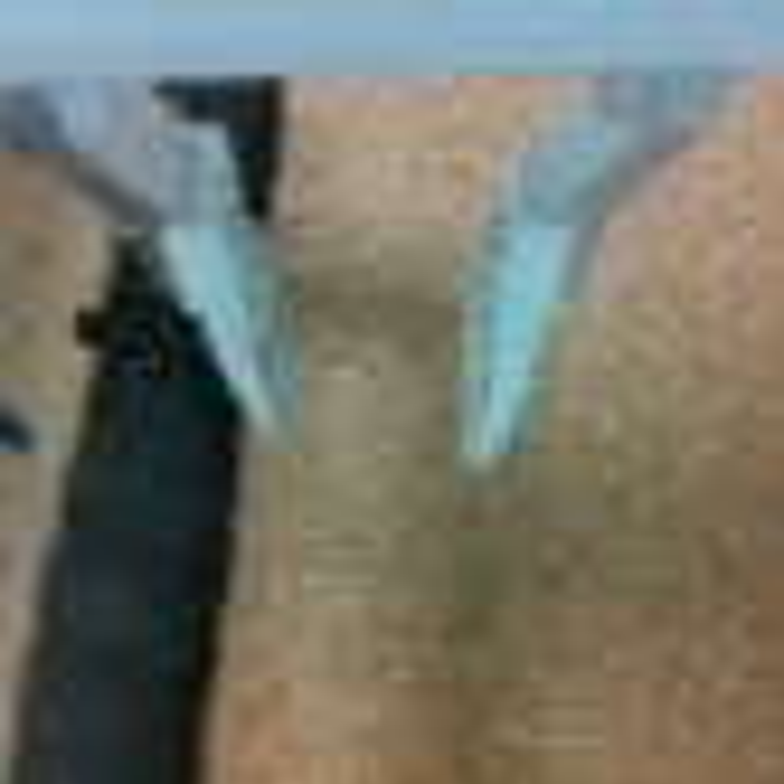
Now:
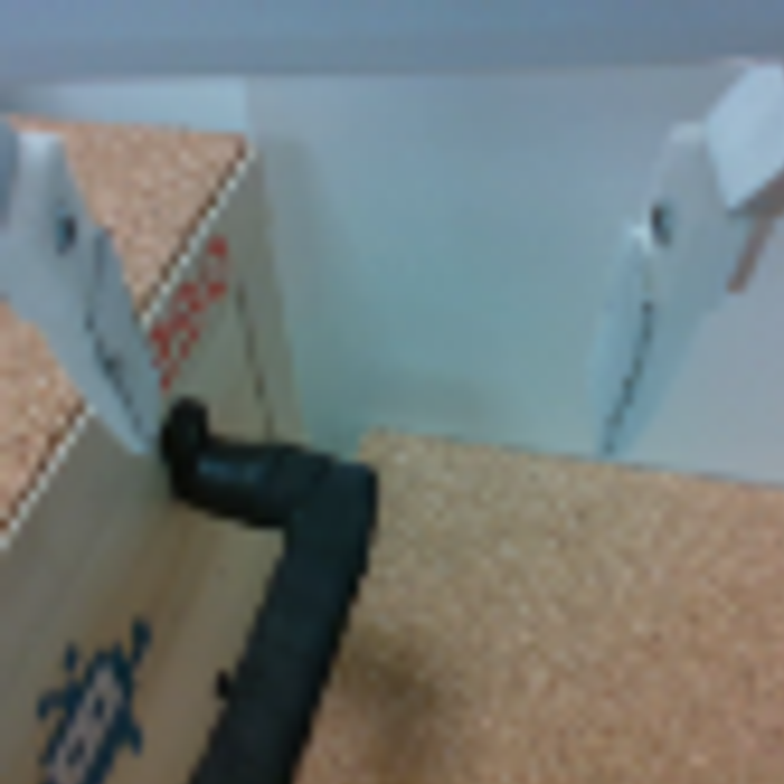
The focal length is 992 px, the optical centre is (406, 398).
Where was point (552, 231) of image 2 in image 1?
out of view
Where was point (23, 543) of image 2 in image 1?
out of view
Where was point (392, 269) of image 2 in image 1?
out of view
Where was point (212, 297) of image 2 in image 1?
out of view
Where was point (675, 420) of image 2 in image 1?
out of view
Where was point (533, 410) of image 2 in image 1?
out of view
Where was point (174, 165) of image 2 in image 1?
out of view
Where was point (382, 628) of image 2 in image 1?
out of view
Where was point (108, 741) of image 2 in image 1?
out of view
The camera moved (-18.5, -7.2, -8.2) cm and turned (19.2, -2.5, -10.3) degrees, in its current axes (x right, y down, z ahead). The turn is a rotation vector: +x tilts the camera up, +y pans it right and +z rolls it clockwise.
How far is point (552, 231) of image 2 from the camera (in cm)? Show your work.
In image 1: out of view, so can't triangulate
Depth ≈ 48.7 cm
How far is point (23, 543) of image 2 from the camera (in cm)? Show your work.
In image 1: out of view, so can't triangulate
Depth ≈ 28.9 cm
